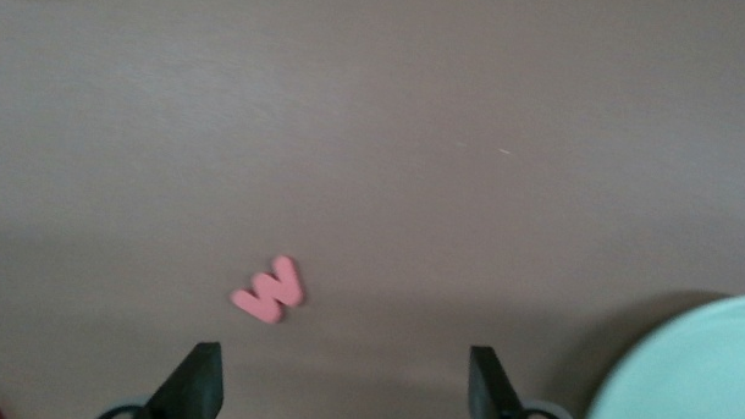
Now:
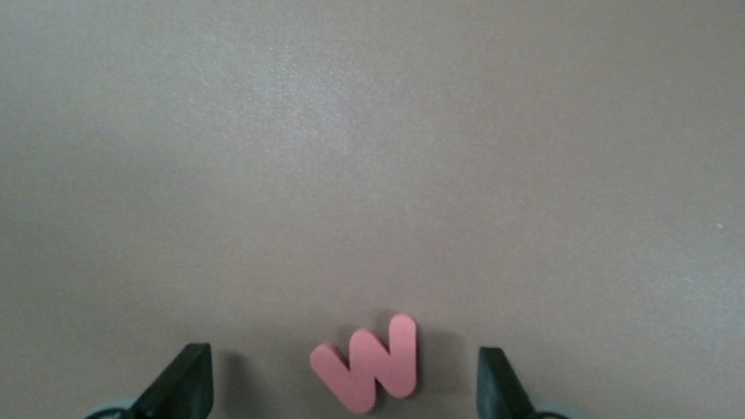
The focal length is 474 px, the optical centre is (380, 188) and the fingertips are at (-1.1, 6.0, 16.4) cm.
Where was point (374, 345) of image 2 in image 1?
[270, 280]
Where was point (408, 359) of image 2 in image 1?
[293, 282]
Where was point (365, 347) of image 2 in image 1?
[265, 283]
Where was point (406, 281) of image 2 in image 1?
[280, 236]
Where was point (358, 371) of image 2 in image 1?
[264, 298]
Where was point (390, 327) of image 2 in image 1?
[276, 266]
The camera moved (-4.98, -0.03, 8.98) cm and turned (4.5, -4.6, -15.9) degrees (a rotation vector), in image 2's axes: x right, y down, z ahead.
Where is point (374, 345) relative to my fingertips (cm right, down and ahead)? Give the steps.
In image 1: (270, 280)
Lens distortion: small
With the camera's turn undone = (270, 280) rotated by (-4.5, 4.6, 15.9) degrees = (282, 288)
Parallax in x = 282 - 374 = -92 px
Pixels from centre = 282 - 380 = -98 px
Depth = (focal length · move right - pixels from centre · move ahead) / parallax = (474 · (-4.98) - (-98) · 8.98) / (-92) = (-2360.52 - (-880.04)) / (-92) = -1480.48 / (-92) = 16.1 cm
Right of the camera = (x - centre x) · depth / focal length = (374 - 380) · 16.1 / 474 = -0.2 cm
Down from the camera = (y - centre y) · depth / focal length = (345 - 188) · 16.1 / 474 = 5.3 cm
From the fingertips = (right, down, depth) - fingertips = (-0.2, 5.3, 16.1) - (-1.1, 6.0, 16.4) = (0.9, -0.7, -0.3) cm
Would the fingertips close on that exact spot? yes
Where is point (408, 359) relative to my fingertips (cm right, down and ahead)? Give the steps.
In image 1: (293, 282)
Lens distortion: small
With the camera's turn undone = (293, 282) rotated by (-4.5, 4.6, 15.9) degrees = (303, 297)
Parallax in x = 303 - 408 = -105 px
Pixels from centre = 303 - 380 = -77 px
Depth = (focal length · move right - pixels from centre · move ahead) / parallax = (474 · (-4.98) - (-77) · 8.98) / (-105) = (-2360.52 - (-691.46)) / (-105) = -1669.06 / (-105) = 15.9 cm
Right of the camera = (x - centre x) · depth / focal length = (408 - 380) · 15.9 / 474 = 0.9 cm
Down from the camera = (y - centre y) · depth / focal length = (359 - 188) · 15.9 / 474 = 5.7 cm
From the fingertips = (right, down, depth) - fingertips = (0.9, 5.7, 15.9) - (-1.1, 6.0, 16.4) = (2.0, -0.3, -0.5) cm
Would the fingertips close on that exact spot? maybe
